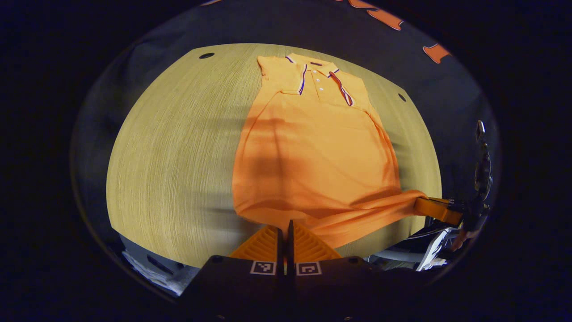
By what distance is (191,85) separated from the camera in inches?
9.85

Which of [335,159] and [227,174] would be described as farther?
[335,159]

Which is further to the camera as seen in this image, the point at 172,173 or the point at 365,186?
the point at 365,186

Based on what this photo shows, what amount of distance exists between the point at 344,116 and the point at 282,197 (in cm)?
24.1

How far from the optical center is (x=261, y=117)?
0.817 ft

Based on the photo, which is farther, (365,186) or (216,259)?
(365,186)

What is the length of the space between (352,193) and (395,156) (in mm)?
178

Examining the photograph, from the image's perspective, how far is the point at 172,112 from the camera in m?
0.221

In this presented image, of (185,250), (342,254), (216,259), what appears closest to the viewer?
(216,259)

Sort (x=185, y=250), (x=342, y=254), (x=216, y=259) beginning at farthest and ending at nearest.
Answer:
(x=342, y=254) → (x=185, y=250) → (x=216, y=259)

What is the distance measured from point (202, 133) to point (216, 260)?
235 millimetres

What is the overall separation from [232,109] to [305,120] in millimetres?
147

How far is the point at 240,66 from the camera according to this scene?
0.298 m

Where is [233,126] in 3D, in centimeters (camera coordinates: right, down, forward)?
(-9.5, -7.8, 23.8)

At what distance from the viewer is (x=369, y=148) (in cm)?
27.3

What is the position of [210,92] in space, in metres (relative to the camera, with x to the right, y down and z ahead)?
(-0.170, -0.185, 0.253)

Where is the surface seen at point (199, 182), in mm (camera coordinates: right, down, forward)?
(-140, 33, 199)

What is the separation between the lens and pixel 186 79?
25.4 centimetres

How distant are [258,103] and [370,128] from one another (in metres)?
0.266

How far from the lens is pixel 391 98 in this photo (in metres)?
0.391

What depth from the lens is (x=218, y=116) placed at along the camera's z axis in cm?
23.9

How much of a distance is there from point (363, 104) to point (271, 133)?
0.279 meters

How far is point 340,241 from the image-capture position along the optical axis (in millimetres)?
189
